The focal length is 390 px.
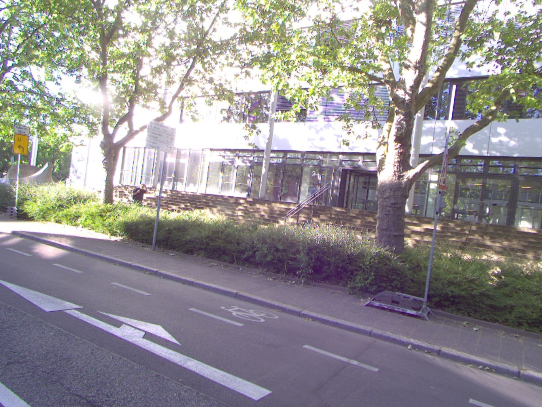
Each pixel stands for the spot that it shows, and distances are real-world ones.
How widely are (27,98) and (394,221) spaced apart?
23.0 m

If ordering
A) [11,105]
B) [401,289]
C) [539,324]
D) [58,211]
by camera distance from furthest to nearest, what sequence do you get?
[11,105] > [58,211] > [401,289] > [539,324]

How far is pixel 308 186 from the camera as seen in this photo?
24.5m

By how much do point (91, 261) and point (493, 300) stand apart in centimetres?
874

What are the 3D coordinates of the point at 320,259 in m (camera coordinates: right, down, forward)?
(1.12, 1.21, 8.78)

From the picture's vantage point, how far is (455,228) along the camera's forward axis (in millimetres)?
14740

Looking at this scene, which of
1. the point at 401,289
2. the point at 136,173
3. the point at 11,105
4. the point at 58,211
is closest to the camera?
the point at 401,289

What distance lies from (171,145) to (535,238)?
12460 millimetres

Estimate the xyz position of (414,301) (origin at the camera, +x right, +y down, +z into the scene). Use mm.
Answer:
(2665, 1750, 7169)

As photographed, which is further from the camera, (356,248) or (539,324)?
(356,248)

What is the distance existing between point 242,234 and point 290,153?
15.0m

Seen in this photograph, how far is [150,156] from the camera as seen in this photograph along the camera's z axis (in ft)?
116

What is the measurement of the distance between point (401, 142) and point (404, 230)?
1.87 m

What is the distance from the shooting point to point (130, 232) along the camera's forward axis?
12.3 metres

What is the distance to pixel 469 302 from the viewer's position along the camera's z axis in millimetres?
7216

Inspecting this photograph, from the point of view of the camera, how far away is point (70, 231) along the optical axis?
13.0 meters

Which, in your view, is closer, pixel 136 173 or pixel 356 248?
pixel 356 248

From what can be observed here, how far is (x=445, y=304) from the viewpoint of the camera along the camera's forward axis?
742 centimetres

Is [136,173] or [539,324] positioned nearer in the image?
[539,324]

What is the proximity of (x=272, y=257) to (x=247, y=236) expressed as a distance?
112 centimetres

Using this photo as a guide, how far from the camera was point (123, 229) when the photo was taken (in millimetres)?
12385

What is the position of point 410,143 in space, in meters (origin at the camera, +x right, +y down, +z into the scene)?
(3.09, -1.28, 8.70)

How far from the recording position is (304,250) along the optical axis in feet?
29.4
